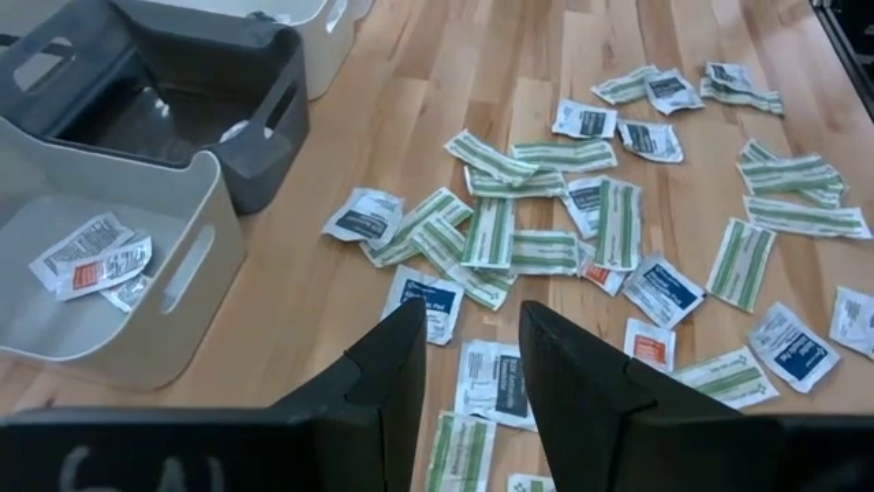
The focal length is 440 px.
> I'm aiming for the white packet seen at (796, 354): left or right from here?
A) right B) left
A)
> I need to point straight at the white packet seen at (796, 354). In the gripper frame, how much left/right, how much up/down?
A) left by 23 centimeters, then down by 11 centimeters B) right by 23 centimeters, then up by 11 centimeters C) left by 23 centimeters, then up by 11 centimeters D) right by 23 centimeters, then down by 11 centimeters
D)
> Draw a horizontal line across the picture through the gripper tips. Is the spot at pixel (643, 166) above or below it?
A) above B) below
A)
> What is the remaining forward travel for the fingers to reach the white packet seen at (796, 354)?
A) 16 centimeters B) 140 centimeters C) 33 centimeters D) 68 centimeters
A)
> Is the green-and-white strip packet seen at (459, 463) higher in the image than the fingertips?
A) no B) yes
A)
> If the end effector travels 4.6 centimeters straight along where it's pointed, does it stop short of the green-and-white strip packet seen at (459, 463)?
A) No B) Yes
B)
